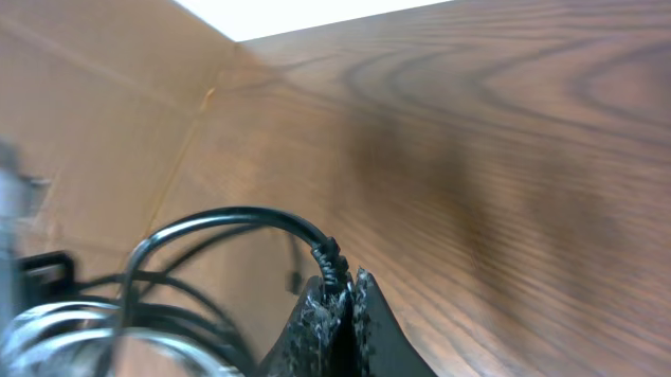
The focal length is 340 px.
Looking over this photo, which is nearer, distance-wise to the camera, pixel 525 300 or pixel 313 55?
pixel 525 300

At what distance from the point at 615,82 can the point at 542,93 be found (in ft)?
0.157

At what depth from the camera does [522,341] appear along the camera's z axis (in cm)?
23.9

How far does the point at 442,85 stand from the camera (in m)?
0.364

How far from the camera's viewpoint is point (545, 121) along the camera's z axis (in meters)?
0.278

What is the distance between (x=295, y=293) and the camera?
412mm

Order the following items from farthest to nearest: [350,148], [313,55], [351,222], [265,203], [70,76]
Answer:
[70,76] > [313,55] > [265,203] > [350,148] > [351,222]

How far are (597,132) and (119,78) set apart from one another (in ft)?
2.856

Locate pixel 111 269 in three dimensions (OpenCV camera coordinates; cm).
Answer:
(-55.7, 20.2, 84.3)

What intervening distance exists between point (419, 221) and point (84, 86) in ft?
2.552

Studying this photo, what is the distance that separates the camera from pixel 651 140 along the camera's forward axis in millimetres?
227

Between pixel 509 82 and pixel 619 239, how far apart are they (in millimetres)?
160

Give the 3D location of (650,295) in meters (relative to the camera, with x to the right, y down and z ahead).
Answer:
(0.186, 0.063, 0.203)

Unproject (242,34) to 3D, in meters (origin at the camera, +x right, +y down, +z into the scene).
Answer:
(-0.223, -0.371, 0.821)

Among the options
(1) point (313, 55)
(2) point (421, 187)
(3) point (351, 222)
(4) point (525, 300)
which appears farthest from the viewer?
(1) point (313, 55)

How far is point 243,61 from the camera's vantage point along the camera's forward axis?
0.798 meters

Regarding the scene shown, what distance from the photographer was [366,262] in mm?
355

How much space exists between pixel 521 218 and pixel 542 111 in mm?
92

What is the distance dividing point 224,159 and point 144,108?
0.946 feet

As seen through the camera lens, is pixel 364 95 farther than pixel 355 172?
Yes

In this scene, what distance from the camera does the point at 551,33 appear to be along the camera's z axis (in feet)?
0.982

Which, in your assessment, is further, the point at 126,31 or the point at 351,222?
the point at 126,31

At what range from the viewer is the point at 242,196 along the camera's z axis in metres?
0.582
